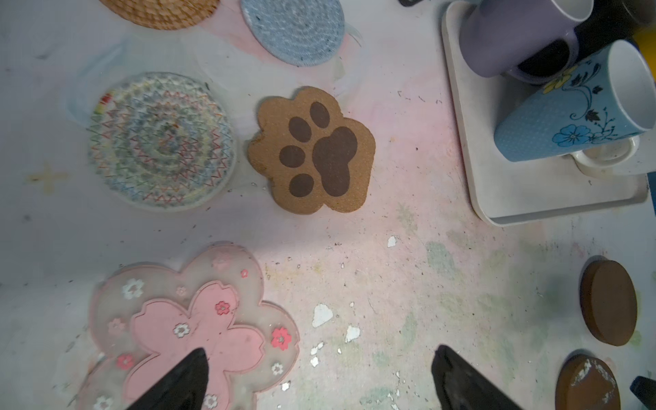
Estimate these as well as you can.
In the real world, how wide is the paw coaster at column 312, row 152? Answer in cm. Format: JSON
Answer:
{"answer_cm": 12.3}
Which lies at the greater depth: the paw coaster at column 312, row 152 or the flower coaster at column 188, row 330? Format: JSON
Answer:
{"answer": "paw coaster"}
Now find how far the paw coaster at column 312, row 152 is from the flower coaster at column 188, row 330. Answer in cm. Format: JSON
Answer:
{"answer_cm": 17.5}
